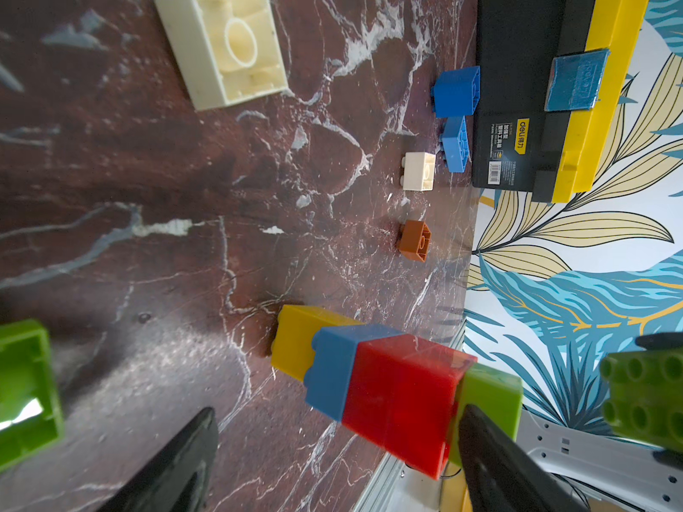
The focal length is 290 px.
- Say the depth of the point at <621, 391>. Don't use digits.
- Twelve centimetres.
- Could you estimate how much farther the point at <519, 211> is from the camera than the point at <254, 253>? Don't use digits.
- Fifty-two centimetres.
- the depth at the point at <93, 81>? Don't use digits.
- Eight centimetres.
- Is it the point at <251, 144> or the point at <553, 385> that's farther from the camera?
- The point at <553, 385>.
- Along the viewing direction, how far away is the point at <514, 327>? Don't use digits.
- Seventy-two centimetres.
